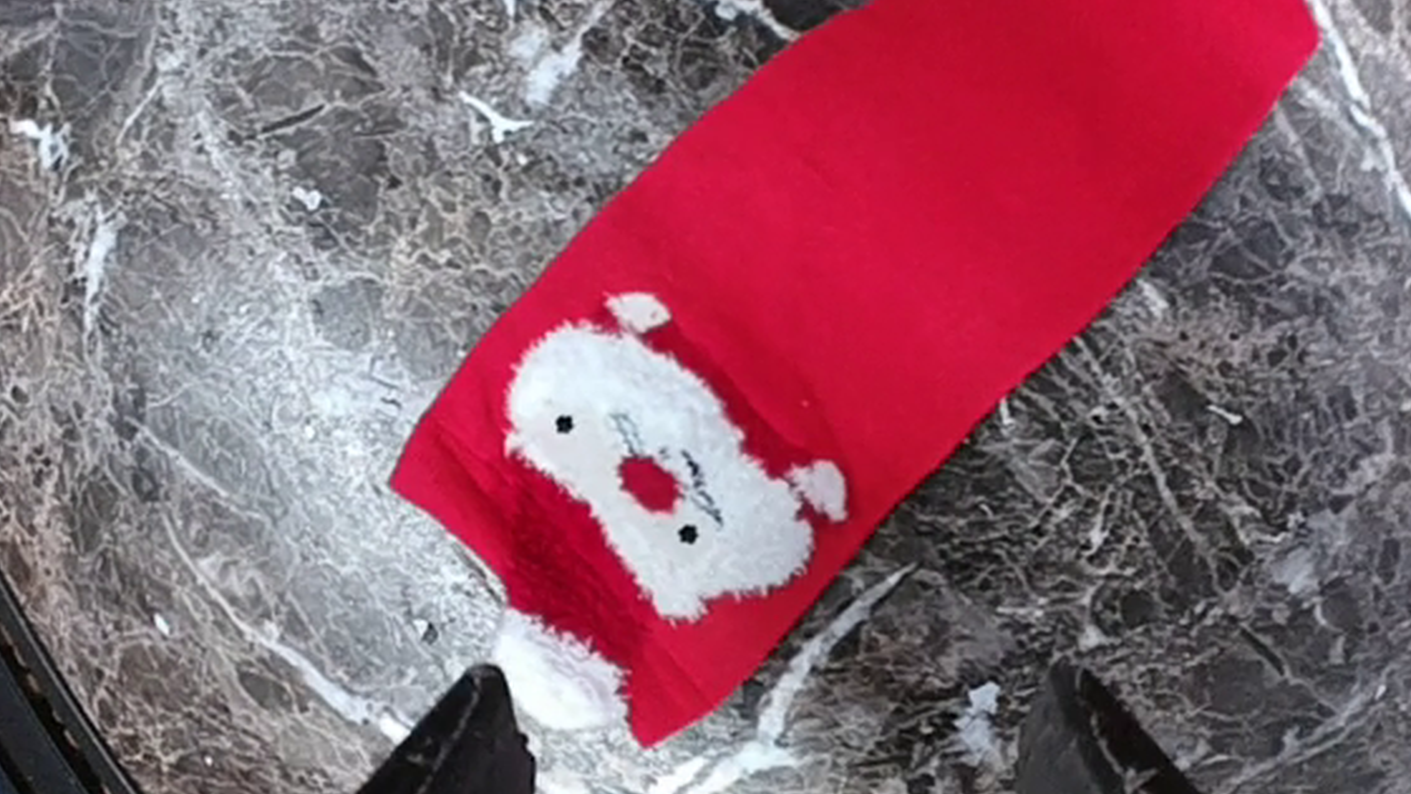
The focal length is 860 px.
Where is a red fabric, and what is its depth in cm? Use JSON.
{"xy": [890, 225], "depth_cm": 15.9}
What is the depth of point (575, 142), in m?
0.17
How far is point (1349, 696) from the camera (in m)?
0.16
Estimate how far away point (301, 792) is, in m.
0.16
